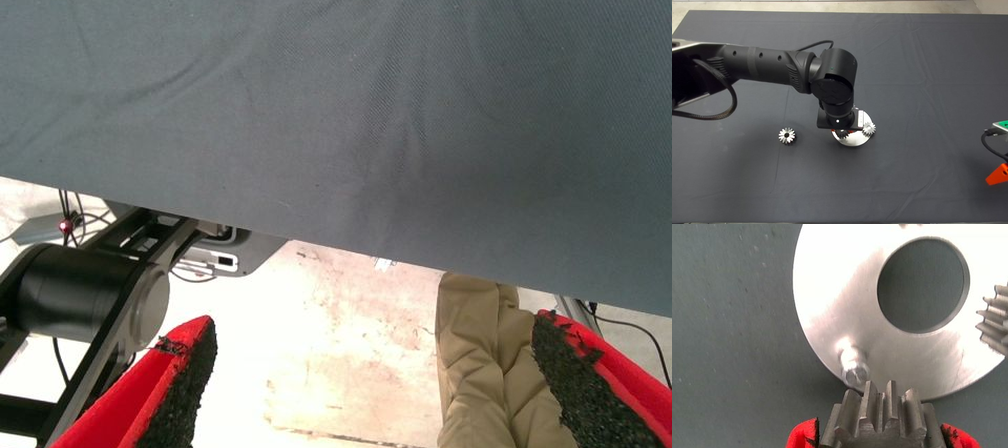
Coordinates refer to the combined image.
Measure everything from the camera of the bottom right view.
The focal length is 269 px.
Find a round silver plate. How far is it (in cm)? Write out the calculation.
Position in the image: (841, 288)
Endpoints: (921, 224), (921, 396)
Apparent span = 396 − 224 = 172 px
Actual span ≈ 9.8 cm
Distance = focal length × actual span / apparent span = 269 × 9.8 / 172 = 15.3 cm
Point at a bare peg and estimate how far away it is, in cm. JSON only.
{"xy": [854, 363], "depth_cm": 14.7}
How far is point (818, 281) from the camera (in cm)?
13.9
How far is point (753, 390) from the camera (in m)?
0.168
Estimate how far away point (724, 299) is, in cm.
14.5
